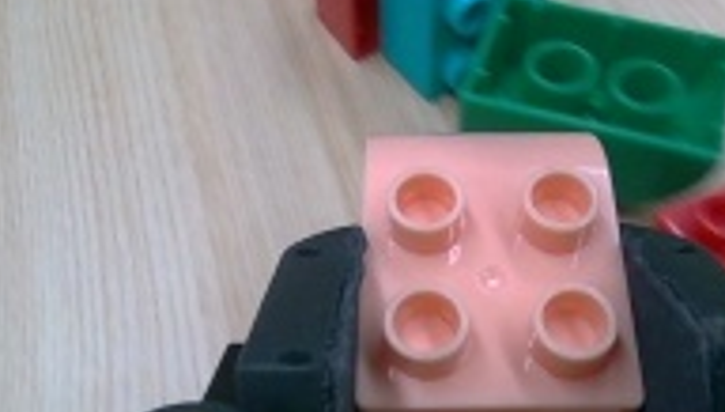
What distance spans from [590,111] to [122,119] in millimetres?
100

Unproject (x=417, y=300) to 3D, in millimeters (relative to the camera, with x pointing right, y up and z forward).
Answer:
(6, -10, 88)

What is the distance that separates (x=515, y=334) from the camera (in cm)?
8.7

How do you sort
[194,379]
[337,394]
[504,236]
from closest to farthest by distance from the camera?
1. [337,394]
2. [504,236]
3. [194,379]

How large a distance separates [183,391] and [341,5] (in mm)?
89

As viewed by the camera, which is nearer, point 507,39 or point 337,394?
point 337,394

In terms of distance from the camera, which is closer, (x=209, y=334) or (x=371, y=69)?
(x=209, y=334)

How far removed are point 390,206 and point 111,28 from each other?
0.131 metres

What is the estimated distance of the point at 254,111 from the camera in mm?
184

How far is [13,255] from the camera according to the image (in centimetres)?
16.4

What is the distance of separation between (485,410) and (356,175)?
0.093 metres

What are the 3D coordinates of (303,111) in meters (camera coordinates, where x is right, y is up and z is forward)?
(-0.012, 0.021, 0.183)

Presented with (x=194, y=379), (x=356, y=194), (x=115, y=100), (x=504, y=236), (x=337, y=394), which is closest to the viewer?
(x=337, y=394)

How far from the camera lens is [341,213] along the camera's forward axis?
0.165m

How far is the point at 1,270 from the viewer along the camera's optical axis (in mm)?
162

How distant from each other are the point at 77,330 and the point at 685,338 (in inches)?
4.49

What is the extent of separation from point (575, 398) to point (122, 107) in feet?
0.442

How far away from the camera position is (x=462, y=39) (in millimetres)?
172

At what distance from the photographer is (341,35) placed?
0.627ft

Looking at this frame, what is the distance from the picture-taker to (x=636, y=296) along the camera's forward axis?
87mm

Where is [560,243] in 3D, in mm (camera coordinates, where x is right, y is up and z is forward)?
(23, -4, 93)

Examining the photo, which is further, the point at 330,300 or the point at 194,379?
the point at 194,379

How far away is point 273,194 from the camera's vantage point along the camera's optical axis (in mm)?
169
